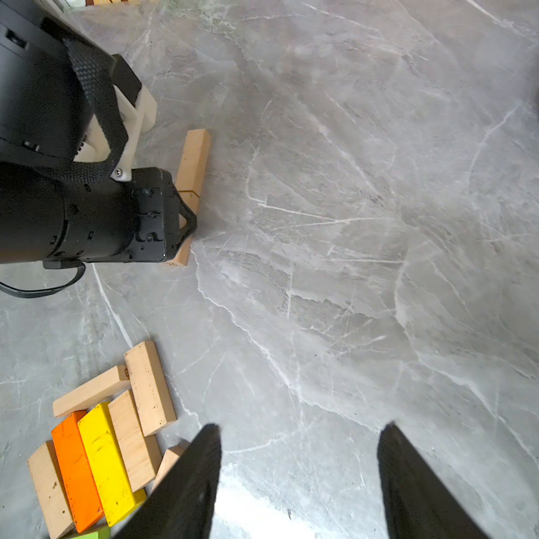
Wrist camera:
Q: Give me the in-plane correction for aiming the gripper at the orange plank at (87, 511). [cm] Roughly is fine.
A: left: 18 cm, down: 20 cm
Q: Ignoring left-right and up-down, how far ahead of the fingers along the gripper's pointing direction is the orange plank at (87, 511)? [cm] Roughly is fine.
A: 8 cm
